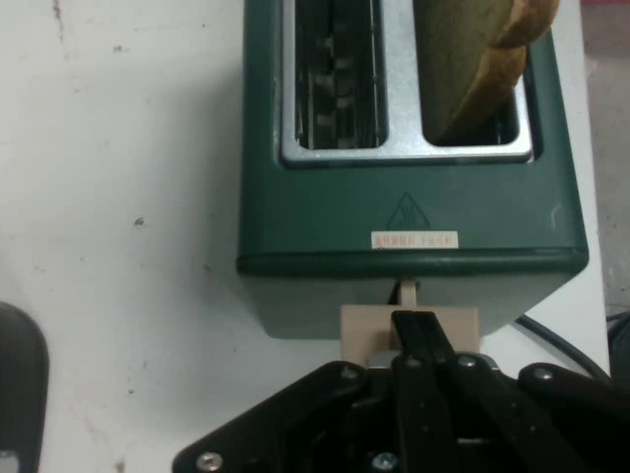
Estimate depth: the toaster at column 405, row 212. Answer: About 21.5 cm.
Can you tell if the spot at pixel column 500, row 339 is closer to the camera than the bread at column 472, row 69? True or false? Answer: False.
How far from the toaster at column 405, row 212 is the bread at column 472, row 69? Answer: About 6.0 cm.
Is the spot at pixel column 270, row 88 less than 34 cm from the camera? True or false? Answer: True.
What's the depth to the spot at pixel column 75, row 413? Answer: About 35.5 cm.
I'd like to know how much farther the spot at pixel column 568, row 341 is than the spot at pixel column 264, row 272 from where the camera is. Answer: About 14.6 cm.
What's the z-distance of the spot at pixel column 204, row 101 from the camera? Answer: About 41.7 cm.
